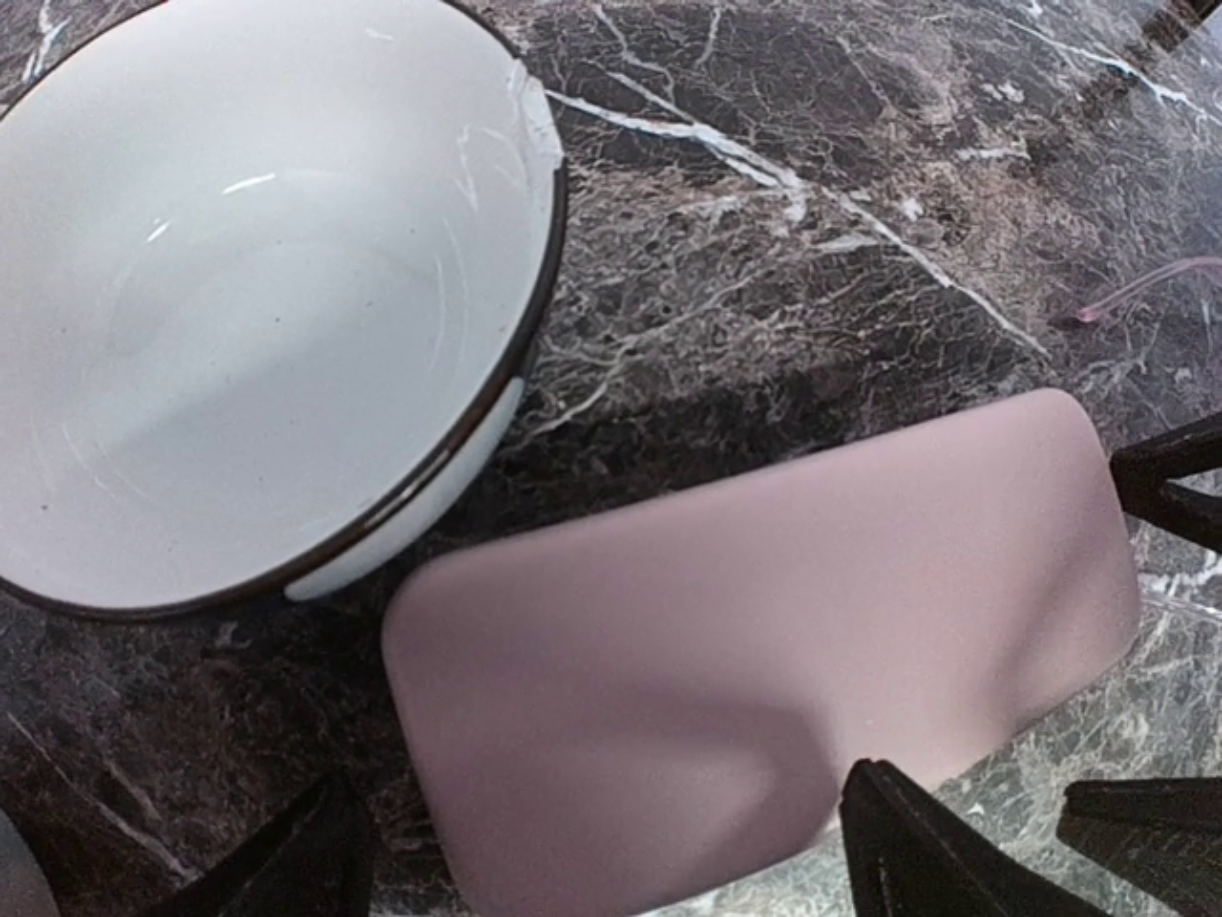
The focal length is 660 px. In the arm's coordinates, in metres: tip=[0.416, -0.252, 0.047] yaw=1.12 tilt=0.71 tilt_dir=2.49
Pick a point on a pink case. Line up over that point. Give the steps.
Pink case: at (642, 692)
Where the gripper would land: (608, 805)
Offset right in the image ≈ 0.006 m
Offset up in the image ≈ 0.018 m
Image right, in the arm's axes = (cos(yaw), sin(yaw)) = (cos(1.12), sin(1.12)) = (0.436, 0.900)
Image up, in the arm's axes = (-sin(yaw), cos(yaw)) = (-0.900, 0.436)
Move = offset right × image right + offset up × image up = 0.006 × (0.436, 0.900) + 0.018 × (-0.900, 0.436) = (-0.014, 0.013) m
Goal = tip + move = (0.416, -0.252) + (-0.014, 0.013) = (0.402, -0.239) m
Distance to move = √((-0.014)² + 0.013²) = 0.019 m
Lined up already (within 0.02 m)? 0.019 < 0.02, so yes
